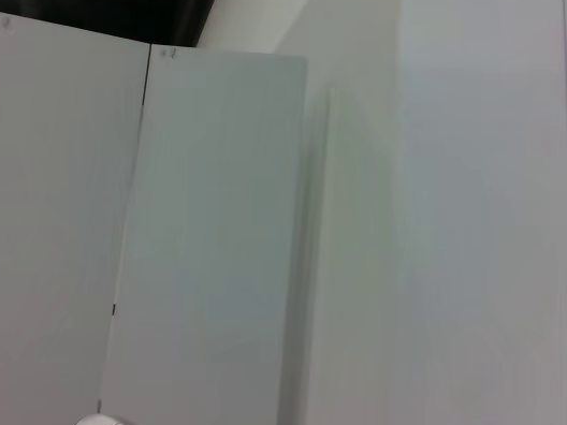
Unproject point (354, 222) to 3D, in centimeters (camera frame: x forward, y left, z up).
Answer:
(108.6, -12.0, -1.7)

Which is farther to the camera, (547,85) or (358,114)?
(358,114)

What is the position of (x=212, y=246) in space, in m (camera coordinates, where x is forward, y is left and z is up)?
(1.367, 0.150, -0.071)

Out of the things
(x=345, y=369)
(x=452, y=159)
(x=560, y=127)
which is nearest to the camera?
(x=560, y=127)

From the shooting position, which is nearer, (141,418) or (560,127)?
(560,127)

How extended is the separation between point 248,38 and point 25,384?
4.513 feet

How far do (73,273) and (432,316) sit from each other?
2.764 ft

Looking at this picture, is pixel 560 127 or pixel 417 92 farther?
pixel 417 92

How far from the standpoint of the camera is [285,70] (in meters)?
1.448

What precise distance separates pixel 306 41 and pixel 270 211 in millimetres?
445

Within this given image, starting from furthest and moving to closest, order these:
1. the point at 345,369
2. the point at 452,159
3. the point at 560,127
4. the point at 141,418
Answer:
the point at 141,418 → the point at 345,369 → the point at 452,159 → the point at 560,127

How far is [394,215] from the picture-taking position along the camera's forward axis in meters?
0.941

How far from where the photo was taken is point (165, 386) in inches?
51.50

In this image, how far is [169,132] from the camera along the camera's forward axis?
4.707 ft

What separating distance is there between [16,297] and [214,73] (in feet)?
2.096

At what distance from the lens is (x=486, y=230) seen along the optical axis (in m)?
0.723

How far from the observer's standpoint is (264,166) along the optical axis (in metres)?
1.399

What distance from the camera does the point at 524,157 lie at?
0.680 meters

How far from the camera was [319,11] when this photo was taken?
1.470 meters

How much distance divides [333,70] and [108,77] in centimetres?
52.3

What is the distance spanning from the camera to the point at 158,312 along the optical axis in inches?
52.85

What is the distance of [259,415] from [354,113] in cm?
61.7

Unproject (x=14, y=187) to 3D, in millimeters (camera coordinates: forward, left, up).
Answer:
(1406, 578, 54)
